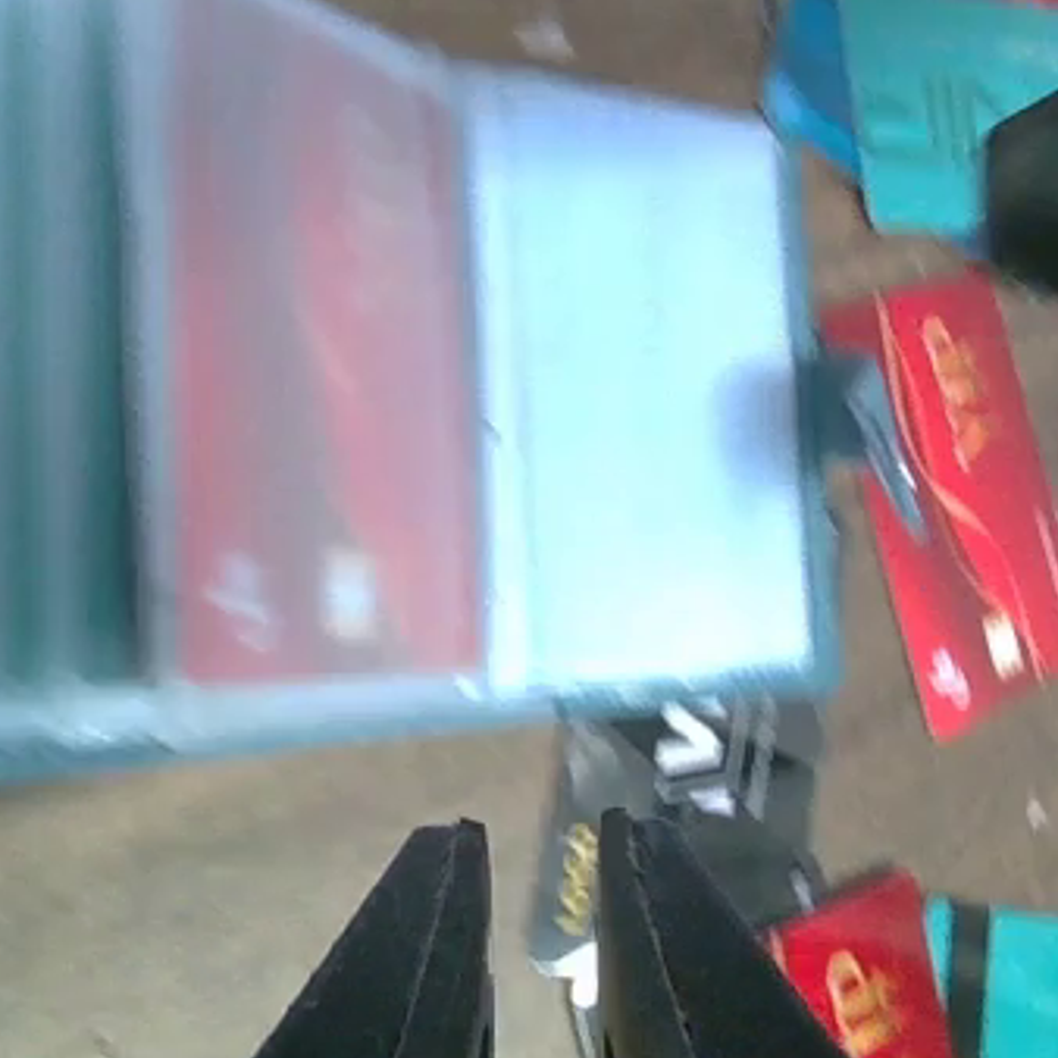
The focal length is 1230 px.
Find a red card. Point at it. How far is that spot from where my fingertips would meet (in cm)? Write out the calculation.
Where the fingertips would meet: at (546, 892), depth ≈ 9.5 cm
Red card: at (975, 546), depth ≈ 24.9 cm
Forward = object depth − fingertip depth = 24.9 − 9.5 = 15.4 cm
Right of the fingertips ≈ 8.8 cm
Down from the fingertips ≈ -1.4 cm
Straight-line distance = √(forward² + right² + down²) = √(15.4² + 8.8² + (-1.4)²) = 17.8 cm
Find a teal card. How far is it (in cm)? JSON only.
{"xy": [946, 61], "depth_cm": 26.1}
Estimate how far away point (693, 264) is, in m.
0.206
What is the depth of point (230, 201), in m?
0.154
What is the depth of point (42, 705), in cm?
14.1
